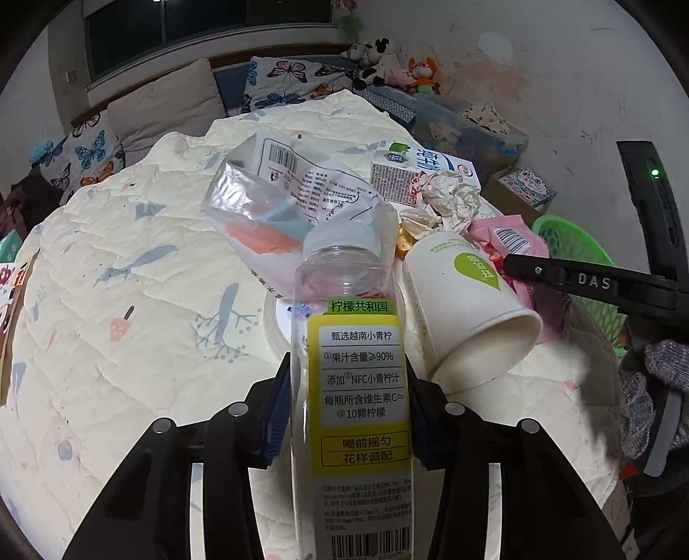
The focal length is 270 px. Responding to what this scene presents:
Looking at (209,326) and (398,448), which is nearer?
(398,448)

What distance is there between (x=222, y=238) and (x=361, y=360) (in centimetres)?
18.0

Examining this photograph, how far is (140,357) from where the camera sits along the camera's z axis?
14.6cm

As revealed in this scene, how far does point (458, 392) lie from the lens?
0.15 m

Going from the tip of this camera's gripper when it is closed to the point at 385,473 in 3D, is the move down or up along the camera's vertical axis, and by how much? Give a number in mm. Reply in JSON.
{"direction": "down", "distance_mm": 27}

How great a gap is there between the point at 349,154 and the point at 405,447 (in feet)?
1.07

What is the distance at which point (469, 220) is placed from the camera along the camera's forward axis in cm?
17.6

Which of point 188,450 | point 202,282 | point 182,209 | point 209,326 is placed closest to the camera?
point 188,450

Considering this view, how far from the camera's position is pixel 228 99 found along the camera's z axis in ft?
3.39

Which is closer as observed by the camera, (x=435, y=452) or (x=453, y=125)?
(x=435, y=452)

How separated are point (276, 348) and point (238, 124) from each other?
15.35 inches

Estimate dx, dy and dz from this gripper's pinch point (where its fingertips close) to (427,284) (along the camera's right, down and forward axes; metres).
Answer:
(0.045, -0.040, 0.008)

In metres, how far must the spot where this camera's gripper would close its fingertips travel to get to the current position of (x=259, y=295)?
0.09

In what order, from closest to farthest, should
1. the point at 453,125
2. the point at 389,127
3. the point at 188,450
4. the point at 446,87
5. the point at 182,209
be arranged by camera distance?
the point at 188,450, the point at 182,209, the point at 389,127, the point at 453,125, the point at 446,87

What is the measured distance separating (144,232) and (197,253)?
0.09m

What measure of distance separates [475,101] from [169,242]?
1.29 m

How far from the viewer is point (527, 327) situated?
114mm

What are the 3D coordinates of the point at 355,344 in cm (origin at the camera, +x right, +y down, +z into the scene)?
(0.4, 1.9, 9.4)

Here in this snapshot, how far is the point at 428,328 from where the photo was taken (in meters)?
0.13

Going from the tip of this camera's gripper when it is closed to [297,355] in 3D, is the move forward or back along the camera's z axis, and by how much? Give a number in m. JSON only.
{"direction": "back", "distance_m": 0.027}

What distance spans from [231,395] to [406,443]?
109 millimetres

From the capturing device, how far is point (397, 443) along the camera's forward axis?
0.261ft

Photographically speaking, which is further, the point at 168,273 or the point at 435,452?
the point at 168,273

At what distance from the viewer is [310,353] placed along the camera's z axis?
92 millimetres

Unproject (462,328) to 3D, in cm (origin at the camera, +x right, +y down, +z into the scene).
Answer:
(5.1, 1.5, 10.6)

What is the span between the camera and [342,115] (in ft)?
1.25

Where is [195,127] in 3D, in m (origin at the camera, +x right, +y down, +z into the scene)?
(-0.728, -0.811, 0.962)
